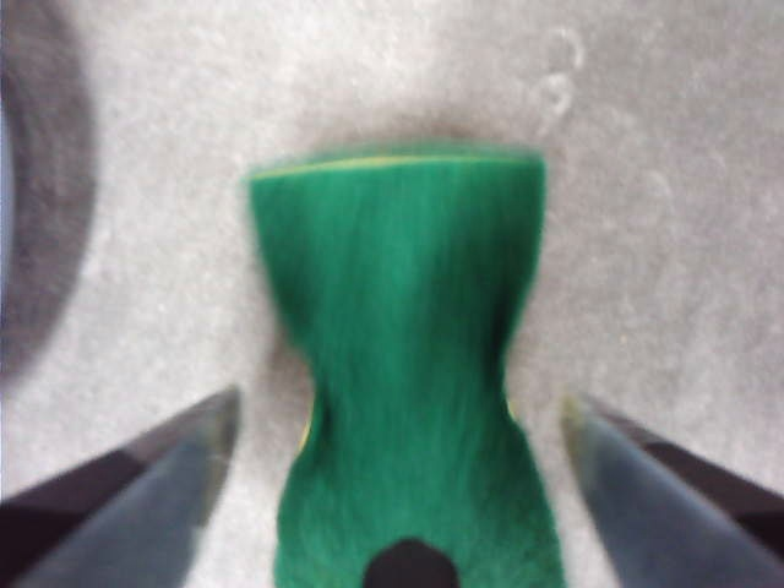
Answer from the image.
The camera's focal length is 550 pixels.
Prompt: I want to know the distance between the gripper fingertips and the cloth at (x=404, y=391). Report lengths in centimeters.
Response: 1.6 centimeters

